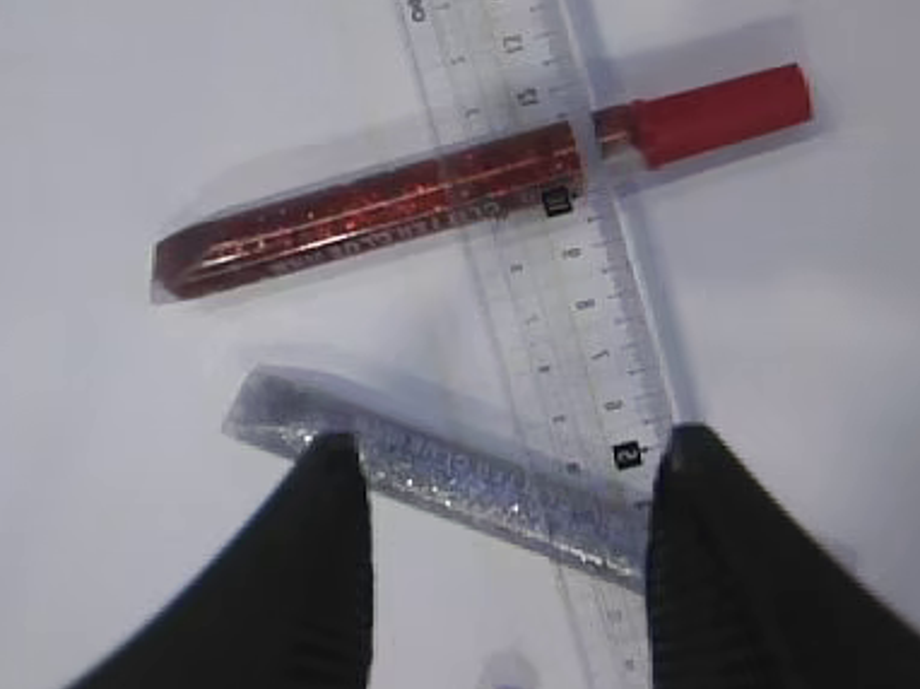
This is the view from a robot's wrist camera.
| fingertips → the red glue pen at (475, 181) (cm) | 11 |
